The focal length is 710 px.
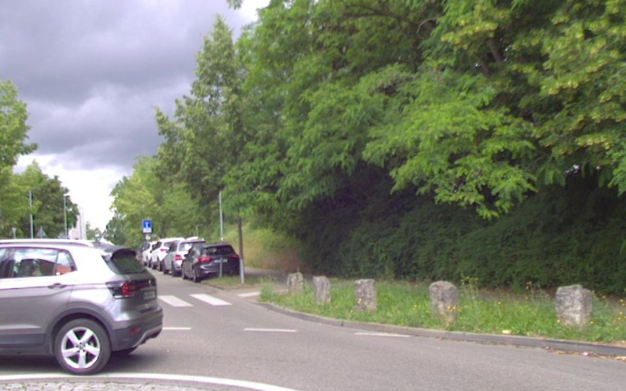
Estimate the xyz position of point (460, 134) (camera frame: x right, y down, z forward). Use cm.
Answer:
(263, -106, 1354)

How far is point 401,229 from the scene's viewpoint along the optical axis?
20236 mm

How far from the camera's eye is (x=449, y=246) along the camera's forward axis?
1839 cm

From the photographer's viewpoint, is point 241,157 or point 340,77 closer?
point 340,77

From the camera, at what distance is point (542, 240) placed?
51.0ft

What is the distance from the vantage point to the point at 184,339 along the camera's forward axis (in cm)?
1034

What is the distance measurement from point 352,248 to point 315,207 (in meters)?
5.16

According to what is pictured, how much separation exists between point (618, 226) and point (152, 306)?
9478 mm

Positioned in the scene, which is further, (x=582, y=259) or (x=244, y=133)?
(x=244, y=133)

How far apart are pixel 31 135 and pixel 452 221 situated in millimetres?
12401

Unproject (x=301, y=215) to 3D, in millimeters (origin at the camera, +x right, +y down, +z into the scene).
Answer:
(-588, 905, 31980)

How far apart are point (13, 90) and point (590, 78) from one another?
1650 centimetres

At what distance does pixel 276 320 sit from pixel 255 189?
9204mm

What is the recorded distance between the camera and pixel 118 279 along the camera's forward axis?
8.02m

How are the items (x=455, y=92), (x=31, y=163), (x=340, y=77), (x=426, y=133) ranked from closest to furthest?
(x=426, y=133)
(x=455, y=92)
(x=340, y=77)
(x=31, y=163)

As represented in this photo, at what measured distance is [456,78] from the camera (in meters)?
15.1

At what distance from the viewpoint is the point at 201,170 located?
76.4 feet

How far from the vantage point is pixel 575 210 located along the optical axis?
623 inches

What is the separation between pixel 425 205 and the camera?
19.9 m

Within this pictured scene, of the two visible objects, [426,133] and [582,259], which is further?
[582,259]

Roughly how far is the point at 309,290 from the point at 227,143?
816 cm

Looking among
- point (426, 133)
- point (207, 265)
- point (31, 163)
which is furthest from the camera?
point (31, 163)

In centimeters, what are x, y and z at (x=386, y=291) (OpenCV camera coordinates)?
(147, 192, 1476)
